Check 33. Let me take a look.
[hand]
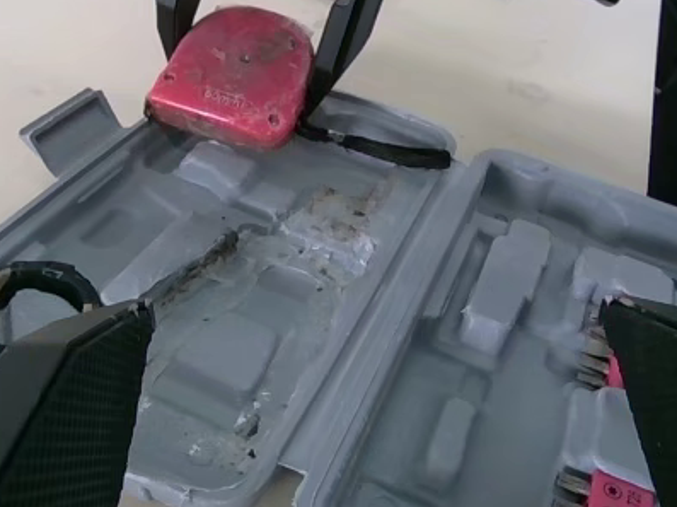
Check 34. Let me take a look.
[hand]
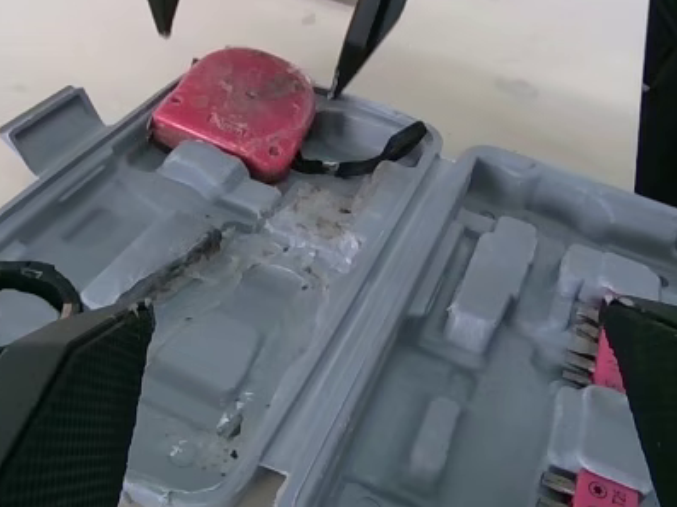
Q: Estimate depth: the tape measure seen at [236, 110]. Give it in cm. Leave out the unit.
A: 28.1
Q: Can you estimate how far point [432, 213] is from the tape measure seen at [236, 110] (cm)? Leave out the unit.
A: 9.4
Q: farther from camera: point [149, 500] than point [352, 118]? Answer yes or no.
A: No
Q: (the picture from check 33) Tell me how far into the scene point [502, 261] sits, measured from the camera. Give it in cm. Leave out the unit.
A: 24.2
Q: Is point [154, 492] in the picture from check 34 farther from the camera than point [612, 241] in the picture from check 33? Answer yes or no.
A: No
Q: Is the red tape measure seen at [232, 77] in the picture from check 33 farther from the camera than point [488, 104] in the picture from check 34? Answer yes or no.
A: No
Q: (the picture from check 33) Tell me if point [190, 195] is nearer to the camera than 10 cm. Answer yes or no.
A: No
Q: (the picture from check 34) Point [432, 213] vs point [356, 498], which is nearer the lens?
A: point [356, 498]
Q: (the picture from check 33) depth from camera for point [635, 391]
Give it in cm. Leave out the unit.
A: 9.4
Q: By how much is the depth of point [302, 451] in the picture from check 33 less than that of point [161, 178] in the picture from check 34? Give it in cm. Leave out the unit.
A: 8.9
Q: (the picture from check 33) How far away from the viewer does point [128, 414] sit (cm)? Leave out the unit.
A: 9.1
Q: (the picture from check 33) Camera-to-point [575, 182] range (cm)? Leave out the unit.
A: 28.2
